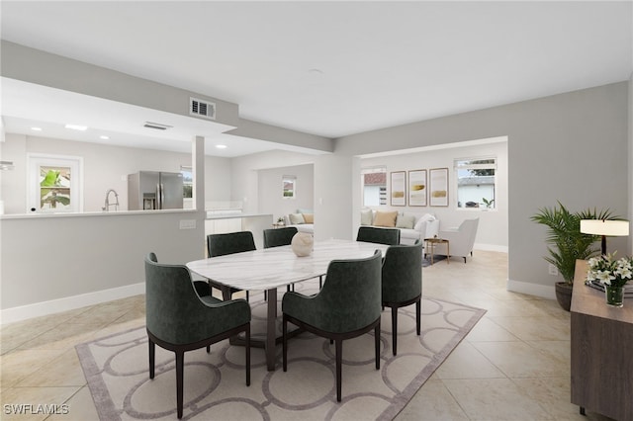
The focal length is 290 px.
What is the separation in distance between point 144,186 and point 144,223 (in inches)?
107

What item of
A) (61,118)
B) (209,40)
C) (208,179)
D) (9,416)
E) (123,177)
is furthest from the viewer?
(208,179)

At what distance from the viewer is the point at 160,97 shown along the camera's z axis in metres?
3.09

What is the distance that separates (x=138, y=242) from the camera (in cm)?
373

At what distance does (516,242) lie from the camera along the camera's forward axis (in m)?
3.80

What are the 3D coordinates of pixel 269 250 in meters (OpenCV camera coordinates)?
(-0.48, 0.41, 3.01)

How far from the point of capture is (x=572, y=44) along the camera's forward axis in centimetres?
233

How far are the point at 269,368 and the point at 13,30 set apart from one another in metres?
3.04

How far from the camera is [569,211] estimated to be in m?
3.41

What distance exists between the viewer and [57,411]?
1.67 metres

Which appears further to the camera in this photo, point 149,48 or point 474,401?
point 149,48

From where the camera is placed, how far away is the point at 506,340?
2521 millimetres

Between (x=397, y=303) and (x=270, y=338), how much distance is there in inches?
40.1

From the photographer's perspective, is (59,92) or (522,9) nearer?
(522,9)

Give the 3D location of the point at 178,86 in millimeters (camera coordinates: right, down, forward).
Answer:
(-1512, -1360, 3191)

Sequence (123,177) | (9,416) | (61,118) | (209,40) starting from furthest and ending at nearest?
(123,177), (61,118), (209,40), (9,416)

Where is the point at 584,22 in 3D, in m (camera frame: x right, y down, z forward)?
(1.87, -1.32, 2.04)

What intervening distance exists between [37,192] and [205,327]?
6030 mm

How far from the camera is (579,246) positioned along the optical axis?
306 centimetres

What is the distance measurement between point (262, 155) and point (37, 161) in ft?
14.6

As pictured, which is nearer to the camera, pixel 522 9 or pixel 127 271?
pixel 522 9

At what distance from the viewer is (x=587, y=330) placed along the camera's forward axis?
1.56 metres

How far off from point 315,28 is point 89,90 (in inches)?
83.9
